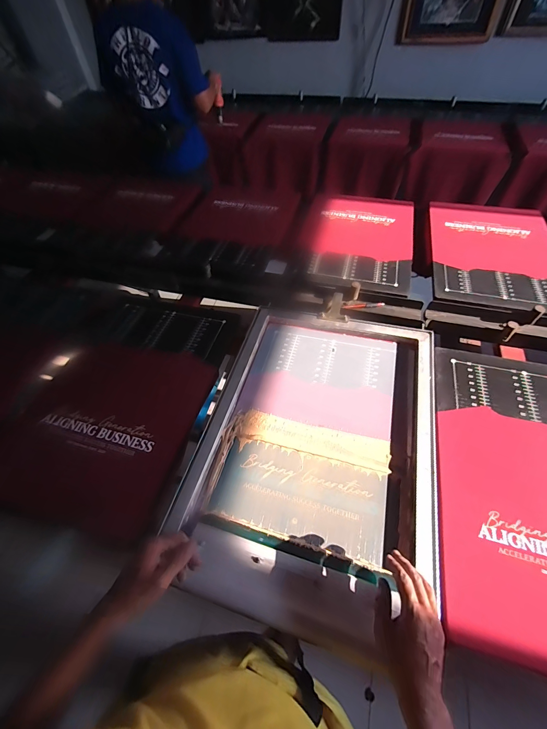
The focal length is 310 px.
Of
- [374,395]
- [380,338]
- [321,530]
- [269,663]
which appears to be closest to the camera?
[269,663]

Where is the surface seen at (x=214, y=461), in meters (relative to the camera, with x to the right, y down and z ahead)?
(-0.121, 0.200, 0.632)

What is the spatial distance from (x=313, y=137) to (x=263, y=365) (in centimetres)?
148.0

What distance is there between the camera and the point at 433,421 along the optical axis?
64.7 cm

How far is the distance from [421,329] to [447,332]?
0.192m

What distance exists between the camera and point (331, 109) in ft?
5.883

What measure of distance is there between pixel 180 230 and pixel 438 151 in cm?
125.6

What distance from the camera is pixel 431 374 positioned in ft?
2.353

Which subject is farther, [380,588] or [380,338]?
[380,338]

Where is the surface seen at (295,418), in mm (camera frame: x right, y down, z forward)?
(49, 122, 691)

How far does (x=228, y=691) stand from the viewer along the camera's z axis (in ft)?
1.023

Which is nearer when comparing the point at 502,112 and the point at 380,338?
the point at 380,338

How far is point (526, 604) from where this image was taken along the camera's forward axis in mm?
491

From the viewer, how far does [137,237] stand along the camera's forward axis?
1.146m

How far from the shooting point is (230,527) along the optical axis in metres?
0.549

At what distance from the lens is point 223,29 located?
176.6cm

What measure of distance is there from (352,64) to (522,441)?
2.155 m

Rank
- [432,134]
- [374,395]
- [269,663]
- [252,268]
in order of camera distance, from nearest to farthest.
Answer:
[269,663], [374,395], [252,268], [432,134]

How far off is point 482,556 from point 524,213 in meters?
1.254

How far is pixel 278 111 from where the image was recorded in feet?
5.847

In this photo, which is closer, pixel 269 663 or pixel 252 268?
pixel 269 663

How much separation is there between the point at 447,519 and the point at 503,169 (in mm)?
1610

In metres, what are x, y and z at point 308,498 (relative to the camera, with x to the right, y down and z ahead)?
(0.066, 0.257, 0.588)
